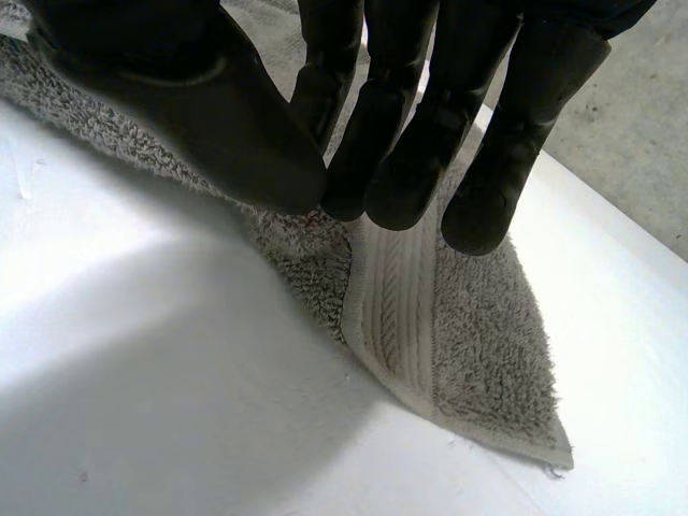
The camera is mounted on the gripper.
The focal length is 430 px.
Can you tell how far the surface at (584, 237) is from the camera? I'd estimate 45.5 cm.
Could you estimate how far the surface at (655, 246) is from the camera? Approximately 52.1 cm.
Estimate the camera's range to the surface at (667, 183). It's about 52.9 cm away.
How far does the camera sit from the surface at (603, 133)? The depth is 55.3 cm.
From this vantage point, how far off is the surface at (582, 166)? Looks like 57.7 cm.
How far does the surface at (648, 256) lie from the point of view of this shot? 49.6 cm, roughly.
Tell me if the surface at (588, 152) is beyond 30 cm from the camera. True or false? True
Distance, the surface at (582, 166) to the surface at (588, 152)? I'd say 2.0 cm.
